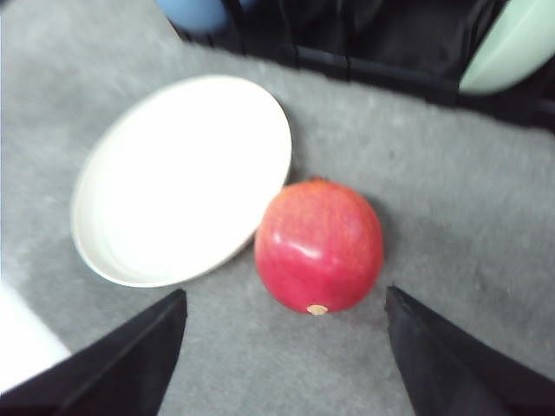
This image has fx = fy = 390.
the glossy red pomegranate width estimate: 73 millimetres
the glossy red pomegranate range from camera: 205 millimetres
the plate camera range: 356 millimetres
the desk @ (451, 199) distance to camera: 263 millimetres
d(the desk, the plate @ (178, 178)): 229 millimetres
